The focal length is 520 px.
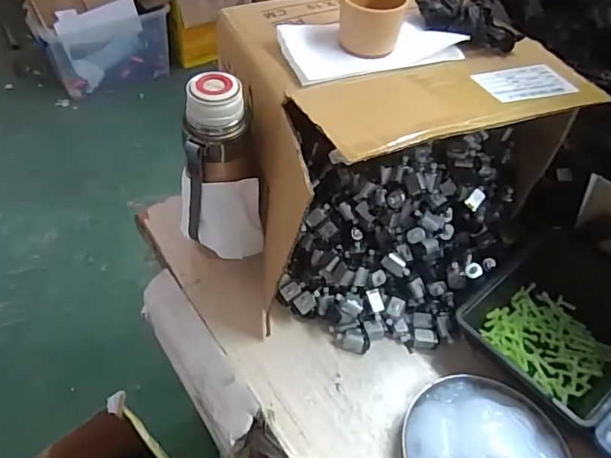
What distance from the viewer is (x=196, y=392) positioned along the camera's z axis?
1.737ft

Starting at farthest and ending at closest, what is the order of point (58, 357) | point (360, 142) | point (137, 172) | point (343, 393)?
point (137, 172)
point (58, 357)
point (343, 393)
point (360, 142)

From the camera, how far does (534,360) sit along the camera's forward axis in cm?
55.5

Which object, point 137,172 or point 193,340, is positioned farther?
point 137,172

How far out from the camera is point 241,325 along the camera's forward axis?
56.0 centimetres

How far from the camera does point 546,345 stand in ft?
1.85

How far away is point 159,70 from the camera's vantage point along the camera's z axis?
1.96 m

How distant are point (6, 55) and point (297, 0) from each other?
178.6 cm

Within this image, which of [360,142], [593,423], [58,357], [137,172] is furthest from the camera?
[137,172]

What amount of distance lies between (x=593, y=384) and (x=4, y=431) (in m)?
1.16

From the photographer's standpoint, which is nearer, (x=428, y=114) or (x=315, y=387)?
(x=428, y=114)

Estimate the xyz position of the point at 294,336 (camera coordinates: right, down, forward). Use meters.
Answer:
(-0.013, 0.112, 0.551)

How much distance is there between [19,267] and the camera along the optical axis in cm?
137.3

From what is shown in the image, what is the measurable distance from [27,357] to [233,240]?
983 millimetres

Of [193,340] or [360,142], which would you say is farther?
[193,340]

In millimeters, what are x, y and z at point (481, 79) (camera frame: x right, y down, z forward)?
(166, -143, 488)

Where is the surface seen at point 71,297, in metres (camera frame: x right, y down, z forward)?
(-0.625, 0.182, 1.360)

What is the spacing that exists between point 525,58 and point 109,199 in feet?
4.47

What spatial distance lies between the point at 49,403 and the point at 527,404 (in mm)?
1082

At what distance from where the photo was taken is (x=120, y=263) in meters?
1.43

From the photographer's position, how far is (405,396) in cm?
52.8

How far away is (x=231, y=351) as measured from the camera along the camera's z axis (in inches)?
21.26

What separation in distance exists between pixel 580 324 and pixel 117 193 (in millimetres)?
1406
